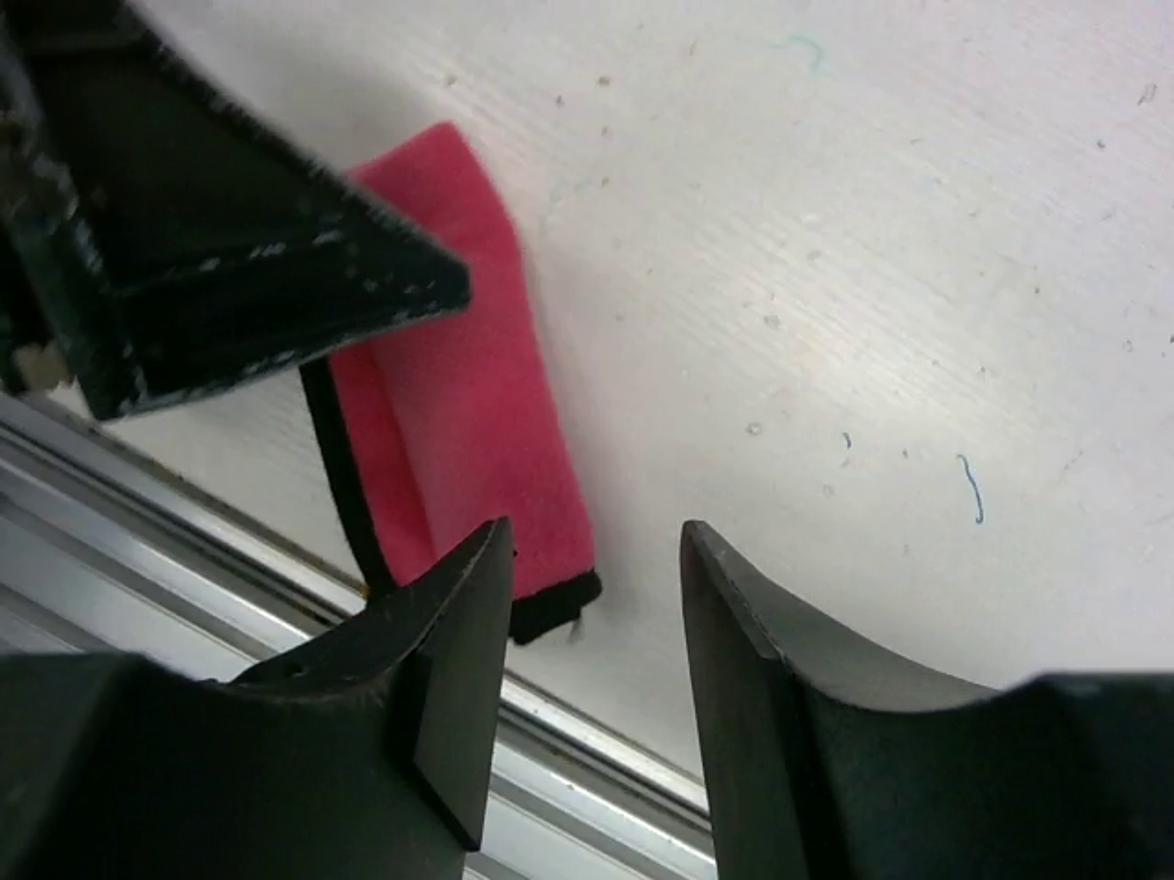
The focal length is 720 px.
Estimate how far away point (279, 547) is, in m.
0.25
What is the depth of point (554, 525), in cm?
21.5
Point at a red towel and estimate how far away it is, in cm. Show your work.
Pixel: (450, 444)
Edge pixels: (316, 425), (542, 368)
Size in the image = sqrt((542 - 316)^2 + (425 - 368)^2) = 233 px
Actual size ≈ 7.4 cm
Distance = focal length * actual size / size in the image = 720 * 7.4 / 233 = 22.9 cm
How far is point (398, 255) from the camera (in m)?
0.17
